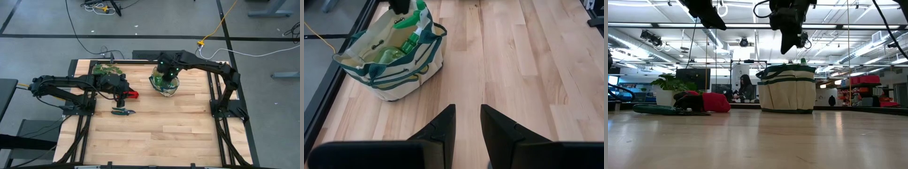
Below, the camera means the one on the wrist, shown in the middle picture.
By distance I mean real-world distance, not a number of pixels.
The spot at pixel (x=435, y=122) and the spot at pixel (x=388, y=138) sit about 301 mm from each other.
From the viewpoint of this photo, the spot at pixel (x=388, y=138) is 328 mm away.
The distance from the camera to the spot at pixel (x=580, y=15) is 470 mm.
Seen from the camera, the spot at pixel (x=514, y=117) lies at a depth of 331 mm.
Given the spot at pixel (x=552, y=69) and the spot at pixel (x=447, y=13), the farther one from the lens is the spot at pixel (x=447, y=13).
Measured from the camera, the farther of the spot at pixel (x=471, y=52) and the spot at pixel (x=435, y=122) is the spot at pixel (x=471, y=52).
